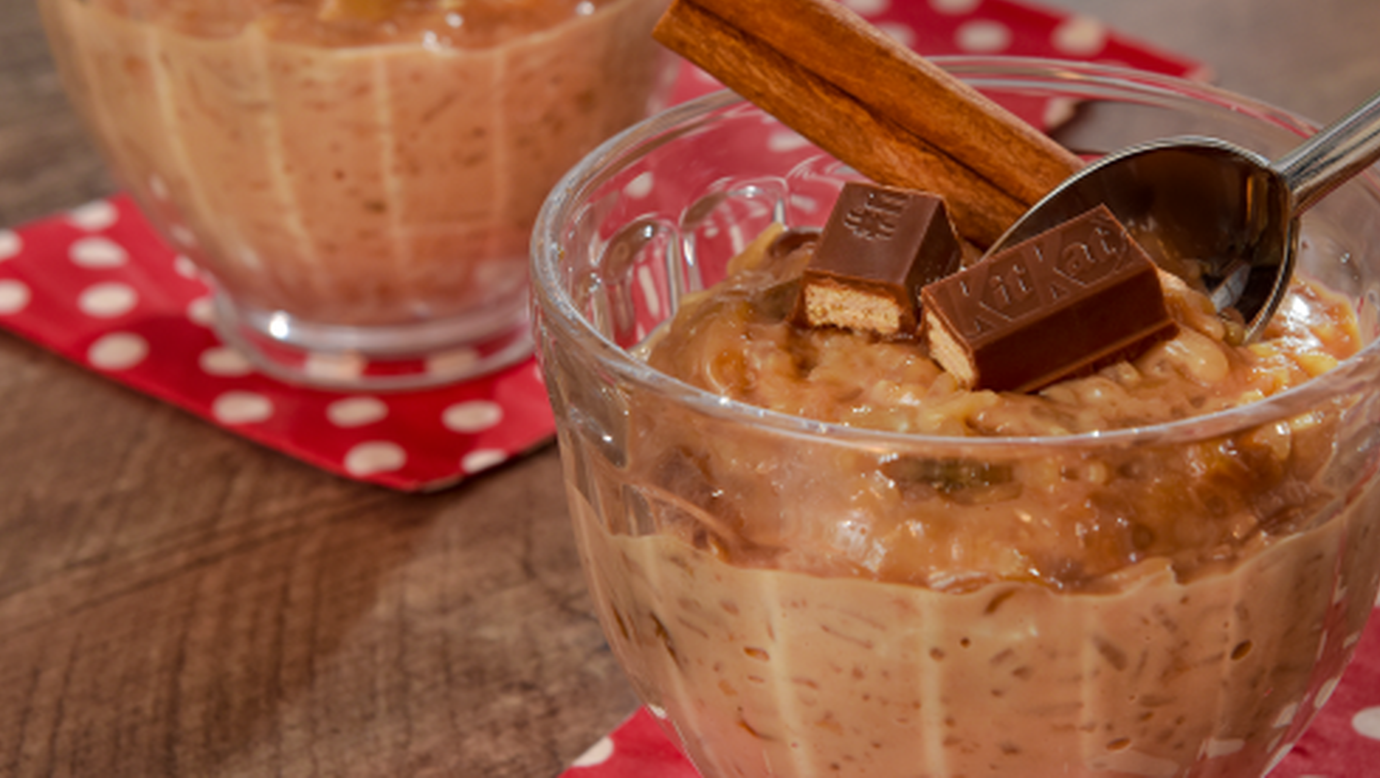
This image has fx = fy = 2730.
Input: How far from the camera would you say the chocolate chunk on pudding at (877,260) is?
A: 0.53 m
B: 0.28 m
C: 1.01 m
Output: B
Input: How far from the camera would you say the spoon bowl at (1189,218) is?
A: 0.58 m
B: 1.13 m
C: 0.30 m
D: 2.22 m
Output: C
Input: How far from the camera would you say the chocolate bar piece at (1046,308) is?
A: 0.27 m
B: 0.50 m
Output: A
Input: How far from the camera would you say the red polka dot napkin at (452,424) is?
A: 0.37 m
B: 0.10 m
C: 0.05 m
D: 0.20 m
Output: A
